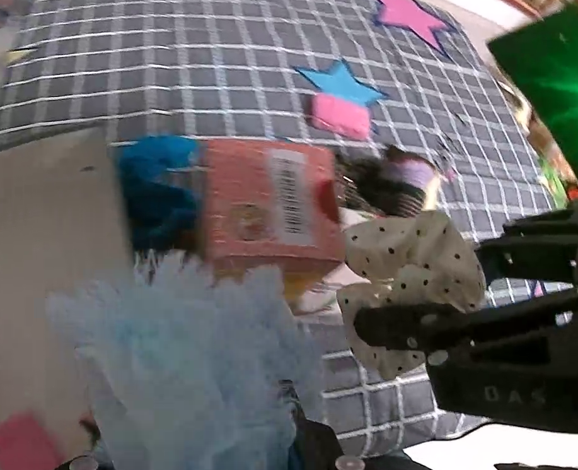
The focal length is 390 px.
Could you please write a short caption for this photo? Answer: A robot gripper reaches over an assortment of colourful items on a patterned cloth.
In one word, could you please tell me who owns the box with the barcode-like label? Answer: Unknown
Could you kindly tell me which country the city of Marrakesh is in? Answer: Marrakesh is in Morocco.
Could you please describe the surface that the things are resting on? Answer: They are on a dark grey fabric with a light checked pattern and some colourful stars.
Tell me how far into the scene the grey checked bed cover seen at (193, 55) sits, measured from the camera. (in mm) Answer: Approximately 451 millimetres
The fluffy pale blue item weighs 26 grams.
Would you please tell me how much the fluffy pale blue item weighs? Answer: The fluffy pale blue item weighs 26 grams.
What is the distance between the camera and the point seen at (4, 276), in mm? Answer: Approximately 281 millimetres
